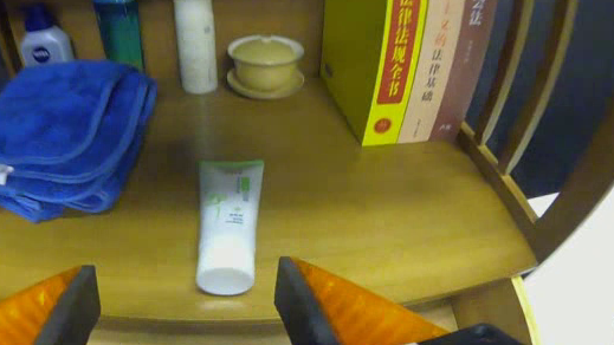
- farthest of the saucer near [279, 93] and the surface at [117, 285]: The saucer near [279, 93].
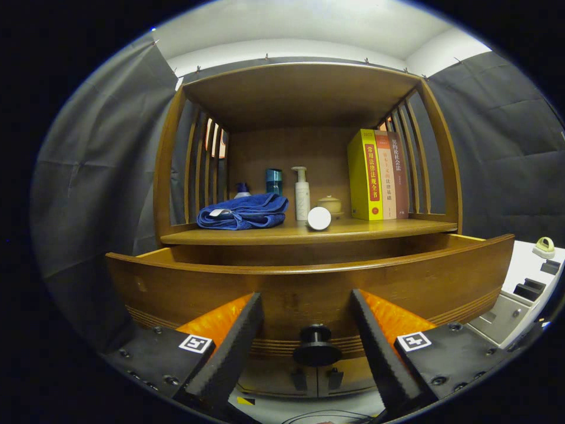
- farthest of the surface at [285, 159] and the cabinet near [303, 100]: The surface at [285, 159].
